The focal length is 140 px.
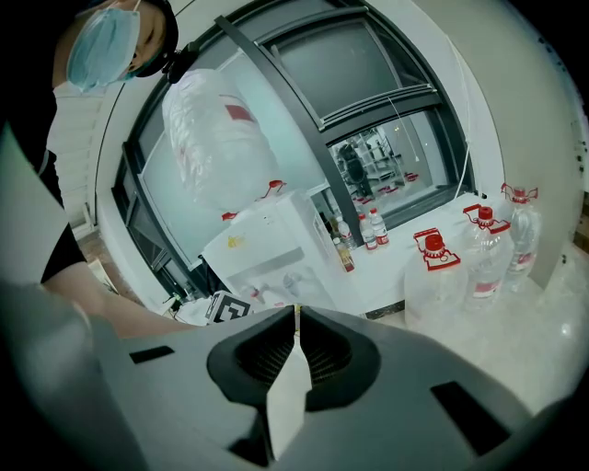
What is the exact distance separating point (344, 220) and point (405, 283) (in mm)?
484

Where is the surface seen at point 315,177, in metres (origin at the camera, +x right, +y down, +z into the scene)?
(0.113, -0.370, 0.841)

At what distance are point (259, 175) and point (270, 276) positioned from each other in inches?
10.69

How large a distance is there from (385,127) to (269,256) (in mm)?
1244

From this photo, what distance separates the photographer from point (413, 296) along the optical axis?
17.53 inches

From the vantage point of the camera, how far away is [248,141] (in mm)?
295

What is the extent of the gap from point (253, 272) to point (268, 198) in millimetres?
213

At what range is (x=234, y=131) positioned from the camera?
0.274 meters

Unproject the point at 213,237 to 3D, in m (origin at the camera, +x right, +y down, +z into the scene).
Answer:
(-0.753, 0.024, 1.141)

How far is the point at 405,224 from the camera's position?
77.8 cm

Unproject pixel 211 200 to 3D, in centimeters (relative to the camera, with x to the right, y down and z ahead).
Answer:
(-21.5, -8.7, 30.8)

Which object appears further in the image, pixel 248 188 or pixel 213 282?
pixel 213 282

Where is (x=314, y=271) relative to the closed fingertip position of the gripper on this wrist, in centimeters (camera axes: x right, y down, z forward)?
(4.7, 3.4, 21.6)

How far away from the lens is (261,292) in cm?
39.8

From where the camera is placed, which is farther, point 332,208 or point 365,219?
point 332,208

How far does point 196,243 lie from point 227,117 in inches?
51.79

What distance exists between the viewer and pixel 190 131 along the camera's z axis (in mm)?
243

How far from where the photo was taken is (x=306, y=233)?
0.940 ft

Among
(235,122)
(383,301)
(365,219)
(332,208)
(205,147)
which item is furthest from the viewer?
(332,208)

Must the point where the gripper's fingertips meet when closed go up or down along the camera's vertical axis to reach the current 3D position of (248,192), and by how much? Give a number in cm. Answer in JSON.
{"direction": "up", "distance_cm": 15.8}

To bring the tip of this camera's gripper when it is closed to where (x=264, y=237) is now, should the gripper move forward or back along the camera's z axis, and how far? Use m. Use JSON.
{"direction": "forward", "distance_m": 0.184}

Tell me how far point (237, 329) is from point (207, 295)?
180.8 centimetres

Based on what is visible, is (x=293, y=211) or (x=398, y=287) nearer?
(x=293, y=211)

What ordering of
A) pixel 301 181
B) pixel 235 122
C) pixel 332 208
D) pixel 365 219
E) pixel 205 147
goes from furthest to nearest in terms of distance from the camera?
pixel 332 208, pixel 301 181, pixel 365 219, pixel 235 122, pixel 205 147

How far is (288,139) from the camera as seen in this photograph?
2.512 ft

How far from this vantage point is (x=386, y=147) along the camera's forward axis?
0.877 m

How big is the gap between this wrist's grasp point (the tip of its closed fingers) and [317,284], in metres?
0.262
